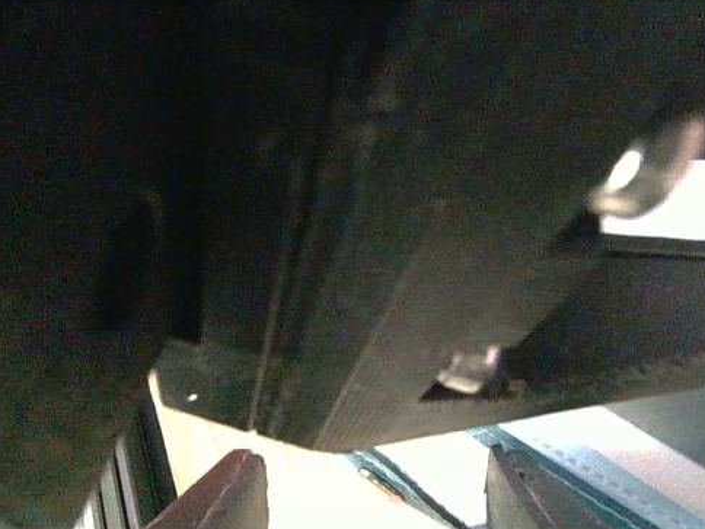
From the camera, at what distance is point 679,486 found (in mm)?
95

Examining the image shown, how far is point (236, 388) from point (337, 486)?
0.123 metres

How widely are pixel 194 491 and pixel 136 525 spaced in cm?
23.3

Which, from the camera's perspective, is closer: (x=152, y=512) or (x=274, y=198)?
(x=274, y=198)

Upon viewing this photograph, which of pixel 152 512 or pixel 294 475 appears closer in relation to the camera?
pixel 294 475

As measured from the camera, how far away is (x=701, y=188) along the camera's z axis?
9.4 centimetres

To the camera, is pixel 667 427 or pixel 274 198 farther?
pixel 667 427

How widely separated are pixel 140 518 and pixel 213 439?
0.279ft

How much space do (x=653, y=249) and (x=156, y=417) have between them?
25.9 centimetres

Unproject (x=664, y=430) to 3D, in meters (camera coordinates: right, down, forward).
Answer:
(0.055, 0.029, 0.098)

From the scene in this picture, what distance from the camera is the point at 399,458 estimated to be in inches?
5.59

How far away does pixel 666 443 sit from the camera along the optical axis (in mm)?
98

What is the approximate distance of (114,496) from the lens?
293 mm

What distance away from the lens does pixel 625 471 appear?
103 millimetres

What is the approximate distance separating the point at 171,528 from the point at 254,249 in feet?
0.140

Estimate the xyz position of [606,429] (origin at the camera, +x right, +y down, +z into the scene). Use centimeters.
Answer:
(4.8, 3.1, 10.5)

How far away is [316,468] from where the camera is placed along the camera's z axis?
0.168m

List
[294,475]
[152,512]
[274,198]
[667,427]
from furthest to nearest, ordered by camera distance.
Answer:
[152,512], [294,475], [667,427], [274,198]

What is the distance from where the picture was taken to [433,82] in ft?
0.085

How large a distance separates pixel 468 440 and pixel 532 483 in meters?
0.053

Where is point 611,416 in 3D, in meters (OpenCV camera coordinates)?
(0.048, 0.028, 0.105)

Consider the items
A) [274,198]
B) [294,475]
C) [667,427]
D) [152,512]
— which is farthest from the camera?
[152,512]

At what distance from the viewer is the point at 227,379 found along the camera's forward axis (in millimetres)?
48
